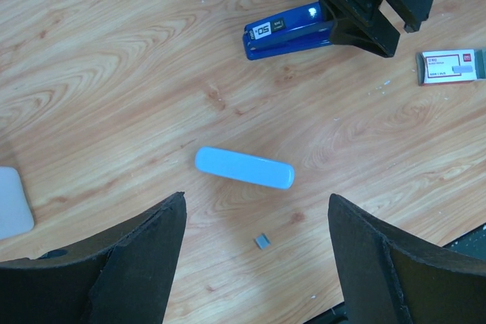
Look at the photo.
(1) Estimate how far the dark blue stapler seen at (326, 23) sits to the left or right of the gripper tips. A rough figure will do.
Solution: Best guess: 7 centimeters right.
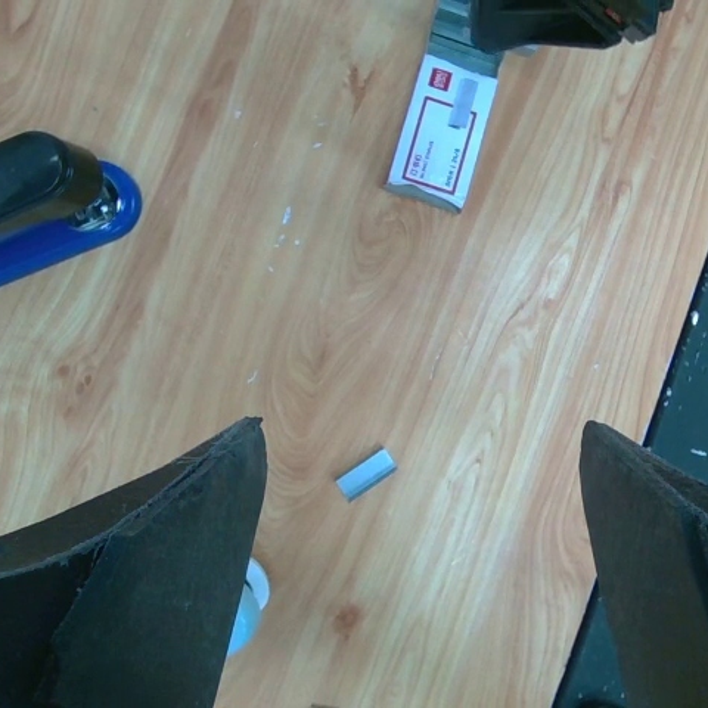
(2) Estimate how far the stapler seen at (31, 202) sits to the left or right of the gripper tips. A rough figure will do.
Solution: Best guess: 15 centimeters left.
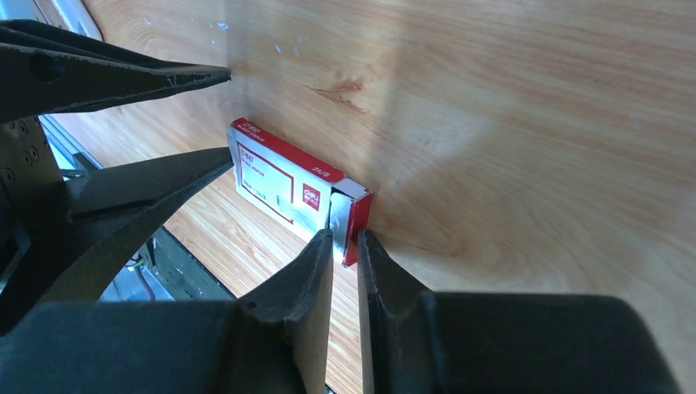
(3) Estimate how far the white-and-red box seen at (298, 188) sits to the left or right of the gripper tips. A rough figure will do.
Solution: Best guess: 2 centimeters left.
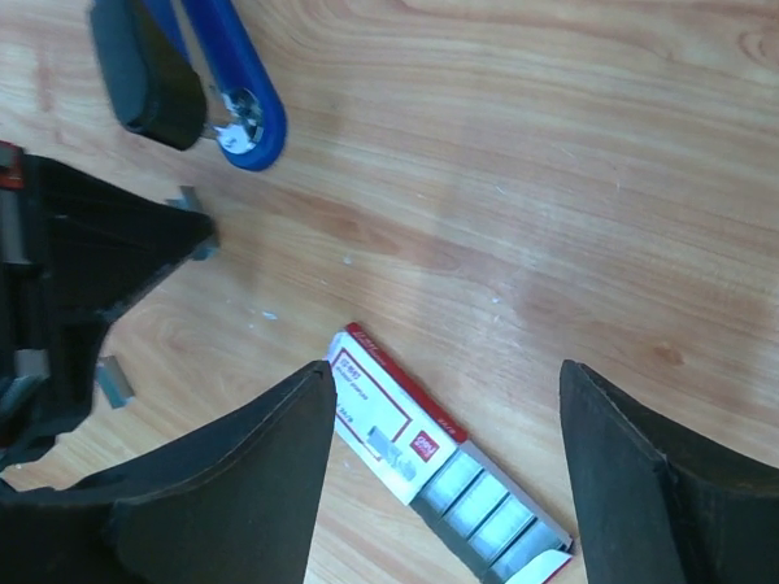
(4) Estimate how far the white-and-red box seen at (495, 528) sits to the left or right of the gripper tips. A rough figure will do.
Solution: Best guess: 2 centimeters right.
